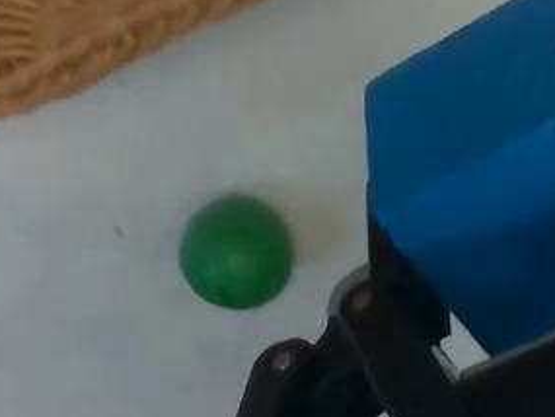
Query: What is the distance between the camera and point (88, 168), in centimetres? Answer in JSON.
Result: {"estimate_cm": 47.2}
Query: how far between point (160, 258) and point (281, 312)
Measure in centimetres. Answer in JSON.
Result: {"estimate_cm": 5.7}
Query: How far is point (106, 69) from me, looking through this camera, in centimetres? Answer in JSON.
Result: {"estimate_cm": 36.9}
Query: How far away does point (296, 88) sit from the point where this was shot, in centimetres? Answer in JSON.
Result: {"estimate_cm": 44.6}
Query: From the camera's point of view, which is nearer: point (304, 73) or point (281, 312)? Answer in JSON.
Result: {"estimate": "point (304, 73)"}
